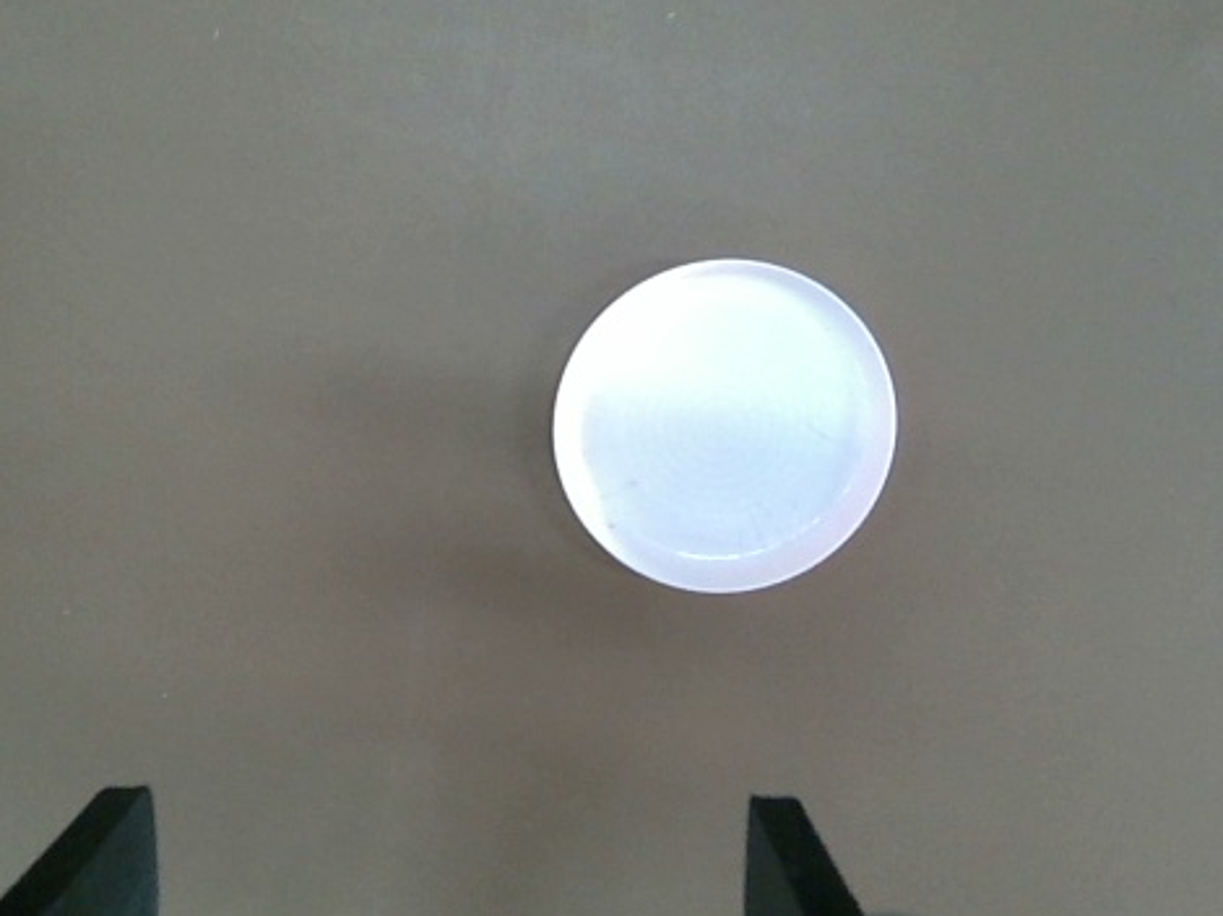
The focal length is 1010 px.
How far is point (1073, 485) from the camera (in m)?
0.563
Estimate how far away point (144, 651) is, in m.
0.620
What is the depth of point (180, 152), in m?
0.553
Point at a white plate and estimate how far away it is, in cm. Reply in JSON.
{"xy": [724, 402], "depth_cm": 56.3}
